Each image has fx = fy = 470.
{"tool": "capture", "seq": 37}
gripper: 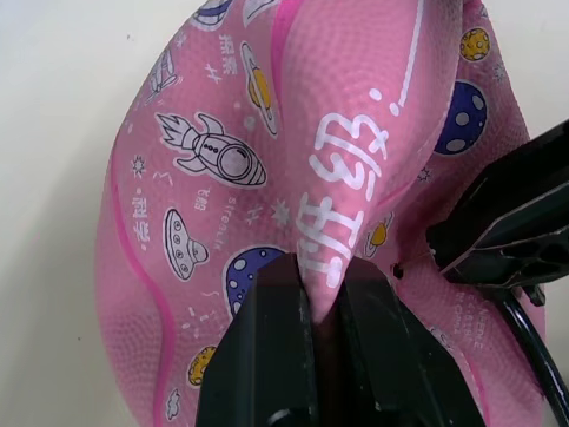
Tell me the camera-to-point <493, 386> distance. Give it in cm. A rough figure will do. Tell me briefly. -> Close to 14 centimetres.
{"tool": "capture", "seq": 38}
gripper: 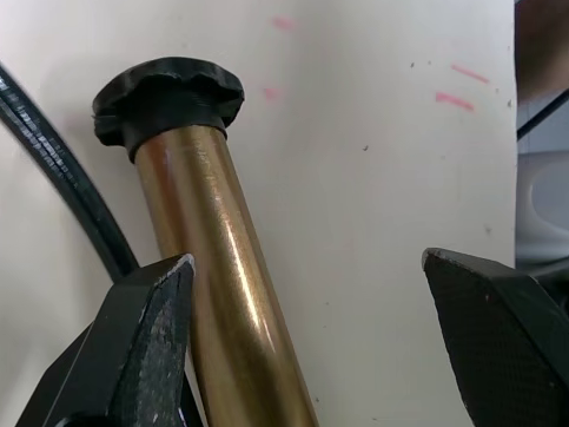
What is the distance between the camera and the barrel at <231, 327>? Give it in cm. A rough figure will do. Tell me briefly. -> That's 11 centimetres.
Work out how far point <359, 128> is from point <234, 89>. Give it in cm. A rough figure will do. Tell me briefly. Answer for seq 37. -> approx 5 centimetres
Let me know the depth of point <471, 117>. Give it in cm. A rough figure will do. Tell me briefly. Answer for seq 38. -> Estimated at 20 centimetres.
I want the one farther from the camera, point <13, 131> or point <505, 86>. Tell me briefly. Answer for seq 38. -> Point <505, 86> is the more distant one.
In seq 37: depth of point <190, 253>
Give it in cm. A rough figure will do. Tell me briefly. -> About 13 centimetres from the camera.
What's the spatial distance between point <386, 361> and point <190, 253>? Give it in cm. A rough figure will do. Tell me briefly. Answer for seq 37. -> That's roughly 8 centimetres.
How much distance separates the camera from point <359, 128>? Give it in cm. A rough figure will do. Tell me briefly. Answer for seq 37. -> Looks like 8 centimetres.
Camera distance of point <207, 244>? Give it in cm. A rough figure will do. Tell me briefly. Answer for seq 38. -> 12 centimetres from the camera.
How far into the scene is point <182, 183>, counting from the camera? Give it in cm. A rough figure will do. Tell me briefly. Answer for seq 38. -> Point <182, 183> sits about 12 centimetres away.
